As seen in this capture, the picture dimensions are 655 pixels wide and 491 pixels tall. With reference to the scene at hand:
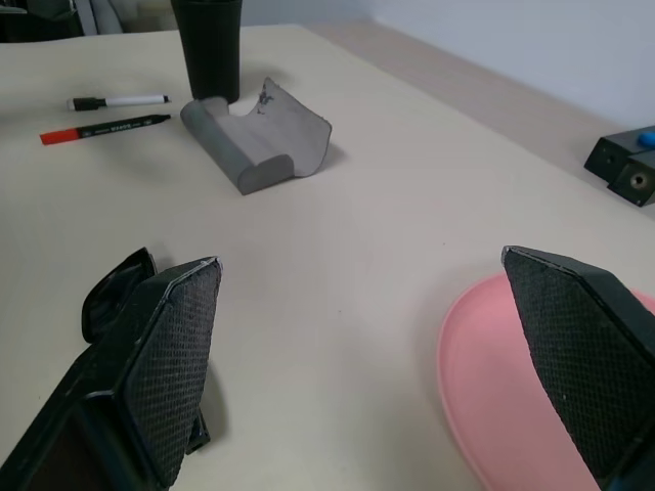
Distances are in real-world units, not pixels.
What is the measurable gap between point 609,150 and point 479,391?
341 millimetres

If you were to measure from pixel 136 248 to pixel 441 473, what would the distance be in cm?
25.1

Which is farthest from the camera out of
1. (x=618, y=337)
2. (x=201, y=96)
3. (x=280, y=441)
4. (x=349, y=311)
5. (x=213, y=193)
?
(x=201, y=96)

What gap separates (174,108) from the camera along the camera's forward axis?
0.492m

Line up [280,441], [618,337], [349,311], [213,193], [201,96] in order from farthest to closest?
[201,96], [213,193], [349,311], [280,441], [618,337]

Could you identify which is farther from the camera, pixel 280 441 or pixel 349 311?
pixel 349 311

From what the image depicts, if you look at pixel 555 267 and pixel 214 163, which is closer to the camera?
pixel 555 267

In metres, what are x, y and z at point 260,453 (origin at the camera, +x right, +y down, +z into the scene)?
(-0.032, 0.104, 0.201)

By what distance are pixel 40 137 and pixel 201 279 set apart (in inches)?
16.94

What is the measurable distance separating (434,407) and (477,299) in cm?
8.0

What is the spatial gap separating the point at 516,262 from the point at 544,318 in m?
0.016

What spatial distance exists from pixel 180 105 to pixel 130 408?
0.505 metres

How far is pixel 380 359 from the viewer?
9.63 inches

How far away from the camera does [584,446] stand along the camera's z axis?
71 millimetres

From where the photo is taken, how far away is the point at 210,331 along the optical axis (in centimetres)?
9.2

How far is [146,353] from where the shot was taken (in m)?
0.062

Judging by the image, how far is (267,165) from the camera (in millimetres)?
357

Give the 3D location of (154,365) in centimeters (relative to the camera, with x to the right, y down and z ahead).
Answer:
(-2.7, 1.9, 6.4)

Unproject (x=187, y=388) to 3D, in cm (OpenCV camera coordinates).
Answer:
(-2.6, 2.7, 7.7)

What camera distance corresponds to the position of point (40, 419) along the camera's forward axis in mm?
53

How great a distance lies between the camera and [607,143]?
421 millimetres

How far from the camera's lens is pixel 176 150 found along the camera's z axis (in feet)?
1.372
